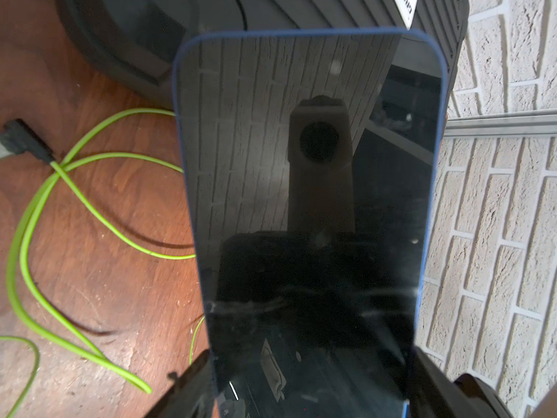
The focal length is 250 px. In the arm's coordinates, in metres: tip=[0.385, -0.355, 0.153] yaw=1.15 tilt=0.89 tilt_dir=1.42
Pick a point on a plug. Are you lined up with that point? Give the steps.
Plug: pixel (19, 139)
Spot straight below the gripper: (313, 354)
Error right in the image: about -0.058 m
Error up in the image: about 0.076 m
Image right, in the arm's axes = (cos(yaw), sin(yaw)) = (cos(1.15), sin(1.15)) = (0.408, 0.913)
Image up, in the arm's axes = (-sin(yaw), cos(yaw)) = (-0.913, 0.408)
Move = error right * image right + error up * image up = -0.058 * (0.408, 0.913) + 0.076 * (-0.913, 0.408) = (-0.093, -0.022) m
New position = tip + move = (0.385, -0.355) + (-0.093, -0.022) = (0.292, -0.377) m
Distance to move = sqrt((-0.093)^2 + (-0.022)^2) = 0.096 m
Lined up (within 0.02 m)? 0.096 >= 0.02, so no
